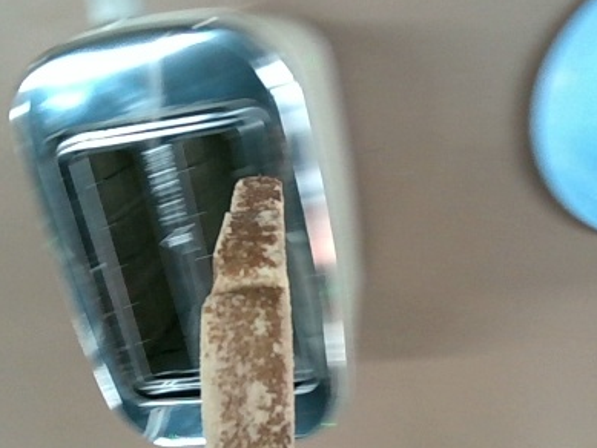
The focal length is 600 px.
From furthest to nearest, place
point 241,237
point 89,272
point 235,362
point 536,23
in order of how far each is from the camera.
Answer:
1. point 536,23
2. point 89,272
3. point 241,237
4. point 235,362

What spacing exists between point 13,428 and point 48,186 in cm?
41.7

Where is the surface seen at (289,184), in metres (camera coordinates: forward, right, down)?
(0.300, -0.005, -0.019)

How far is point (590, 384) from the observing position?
0.510 metres

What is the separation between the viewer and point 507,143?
1.493 ft

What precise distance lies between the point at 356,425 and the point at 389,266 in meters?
0.169

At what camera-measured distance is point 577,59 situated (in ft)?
1.366

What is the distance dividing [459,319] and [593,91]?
206mm

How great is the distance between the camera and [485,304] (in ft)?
1.638

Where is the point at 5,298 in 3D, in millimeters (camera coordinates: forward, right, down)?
(559, -279, 71)

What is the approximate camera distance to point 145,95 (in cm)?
29.1

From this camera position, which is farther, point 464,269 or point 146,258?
point 464,269

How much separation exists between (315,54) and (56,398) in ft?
1.408

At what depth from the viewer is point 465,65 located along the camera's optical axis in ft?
1.449

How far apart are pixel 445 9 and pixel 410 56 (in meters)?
0.039

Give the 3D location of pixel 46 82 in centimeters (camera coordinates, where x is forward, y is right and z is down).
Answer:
(29.6, -12.3, -6.9)

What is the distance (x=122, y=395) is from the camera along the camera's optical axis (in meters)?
0.347

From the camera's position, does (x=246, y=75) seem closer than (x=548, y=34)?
Yes

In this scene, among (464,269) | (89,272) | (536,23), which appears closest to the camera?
(89,272)

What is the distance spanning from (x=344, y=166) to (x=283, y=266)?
1.041ft

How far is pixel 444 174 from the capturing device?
46.9cm

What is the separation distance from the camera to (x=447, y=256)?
49.0 cm

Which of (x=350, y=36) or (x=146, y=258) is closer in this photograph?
(x=146, y=258)
